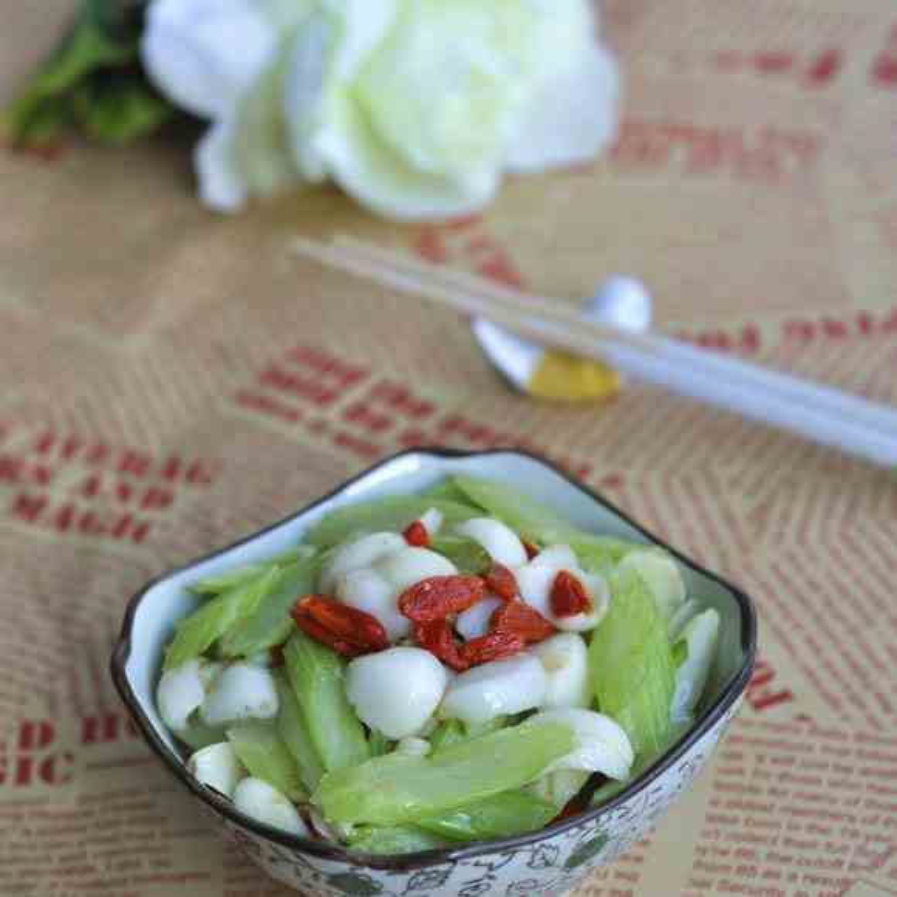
Query: bigger one? the bowl rim vs the green celery piece at 439,777
Result: The bowl rim.
Query: distance from camera to the flower petal at 392,173?
Result: 0.608 meters.
Query: If I'm looking through this camera, how far away is the bowl rim?
Result: 0.358 meters.
